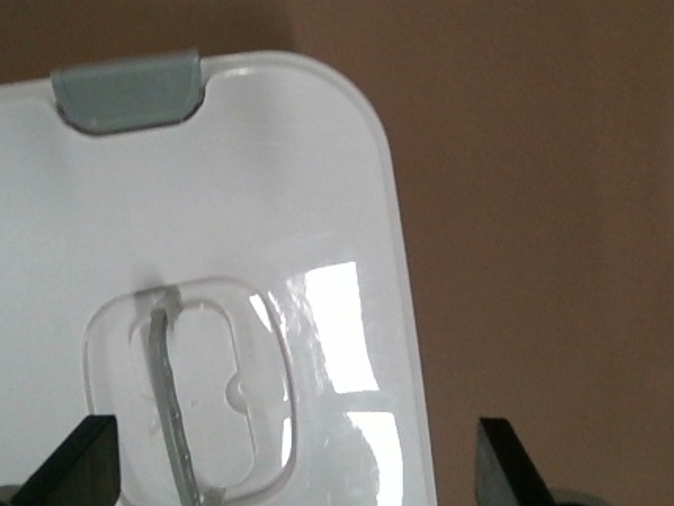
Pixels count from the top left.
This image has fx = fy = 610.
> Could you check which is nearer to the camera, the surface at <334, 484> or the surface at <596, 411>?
surface at <334, 484>
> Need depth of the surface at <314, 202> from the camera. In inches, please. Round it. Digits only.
12
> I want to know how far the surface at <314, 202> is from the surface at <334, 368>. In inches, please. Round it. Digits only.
3
